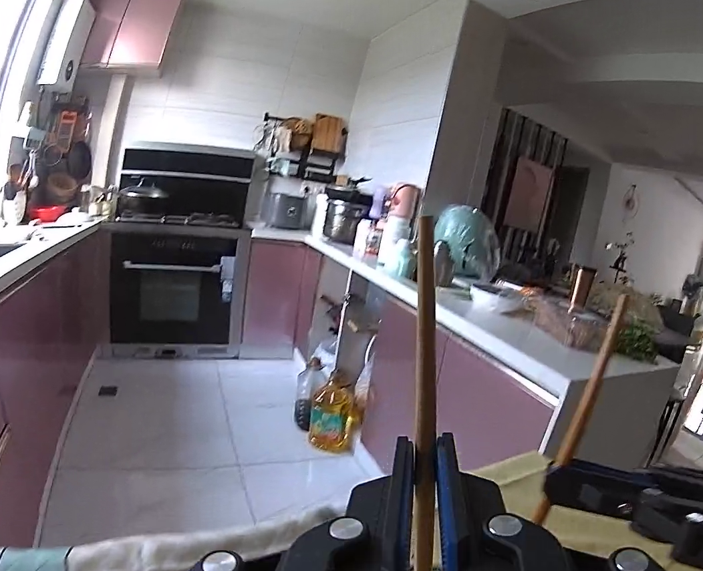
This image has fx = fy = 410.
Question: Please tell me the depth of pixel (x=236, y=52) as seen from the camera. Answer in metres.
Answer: Somewhere near 2.46 m.

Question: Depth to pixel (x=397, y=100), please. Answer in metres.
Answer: Roughly 2.24 m.

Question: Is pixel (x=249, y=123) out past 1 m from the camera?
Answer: Yes.

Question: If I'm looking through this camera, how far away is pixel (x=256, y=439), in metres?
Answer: 1.72 m.

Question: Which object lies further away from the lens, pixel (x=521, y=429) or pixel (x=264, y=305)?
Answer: Pixel (x=264, y=305), I'd say.

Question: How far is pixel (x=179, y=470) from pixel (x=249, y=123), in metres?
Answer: Roughly 2.20 m.

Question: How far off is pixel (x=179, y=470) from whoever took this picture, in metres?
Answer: Roughly 1.41 m from the viewpoint.

